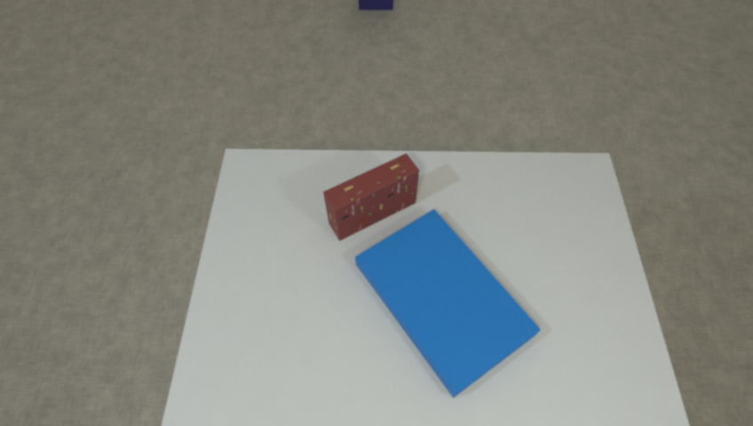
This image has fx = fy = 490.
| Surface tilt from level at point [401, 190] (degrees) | 90° |
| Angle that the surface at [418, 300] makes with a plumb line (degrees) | 90° |
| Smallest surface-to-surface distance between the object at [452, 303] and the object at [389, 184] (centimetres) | 3.4cm |
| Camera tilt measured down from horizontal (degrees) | 58° |
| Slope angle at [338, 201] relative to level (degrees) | 0° |
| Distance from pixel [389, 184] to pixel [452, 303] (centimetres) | 17.4cm |
